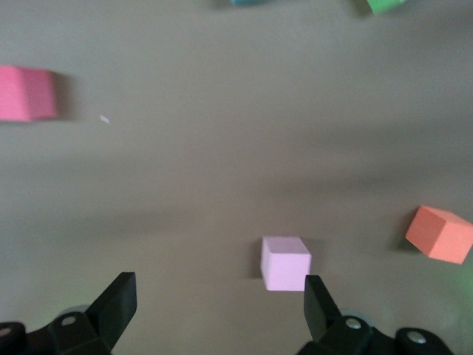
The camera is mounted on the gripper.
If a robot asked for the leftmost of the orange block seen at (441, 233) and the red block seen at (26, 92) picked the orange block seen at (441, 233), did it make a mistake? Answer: yes
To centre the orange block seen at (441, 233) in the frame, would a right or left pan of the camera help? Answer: right
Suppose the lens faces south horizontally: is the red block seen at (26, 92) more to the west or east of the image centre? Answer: east
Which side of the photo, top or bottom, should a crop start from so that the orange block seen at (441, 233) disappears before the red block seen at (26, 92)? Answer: bottom
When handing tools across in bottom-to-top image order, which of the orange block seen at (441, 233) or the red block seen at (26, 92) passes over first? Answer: the orange block
